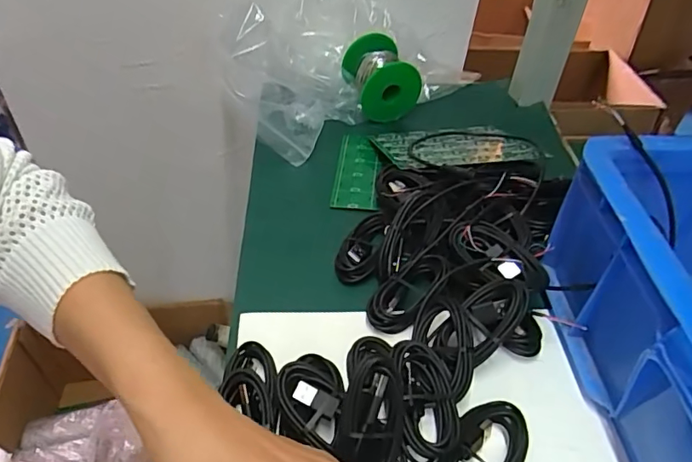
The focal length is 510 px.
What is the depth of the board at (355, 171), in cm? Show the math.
Opposite edges: (361, 132), (351, 210)
True span ≈ 7.9 cm
Span in pixels = √((361 - 351)² + (210 - 132)²) = 79 px
Distance from the camera = focal length × true span / span in pixels = 510 × 7.9 / 79 = 51.0 cm
